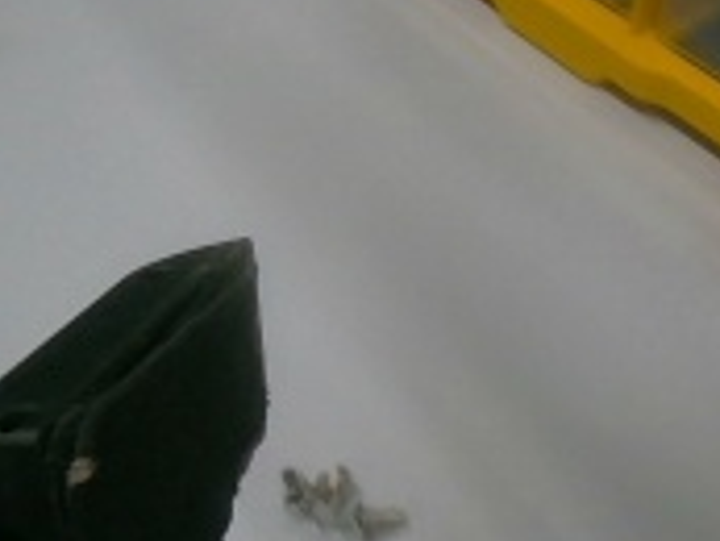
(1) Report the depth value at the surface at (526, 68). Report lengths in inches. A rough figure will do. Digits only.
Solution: 13
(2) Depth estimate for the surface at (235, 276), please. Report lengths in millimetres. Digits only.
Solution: 90
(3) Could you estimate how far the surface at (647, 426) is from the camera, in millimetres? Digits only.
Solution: 236
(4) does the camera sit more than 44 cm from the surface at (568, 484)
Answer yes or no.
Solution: no
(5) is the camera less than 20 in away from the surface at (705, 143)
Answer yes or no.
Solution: yes
